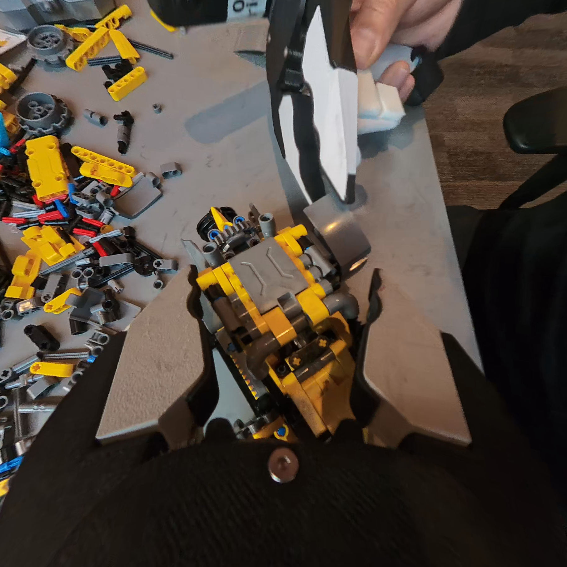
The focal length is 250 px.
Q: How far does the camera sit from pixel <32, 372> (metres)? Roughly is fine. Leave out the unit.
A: 0.17
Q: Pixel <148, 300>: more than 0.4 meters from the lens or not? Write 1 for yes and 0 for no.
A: 0
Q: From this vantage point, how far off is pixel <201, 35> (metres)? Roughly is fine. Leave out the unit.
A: 0.27
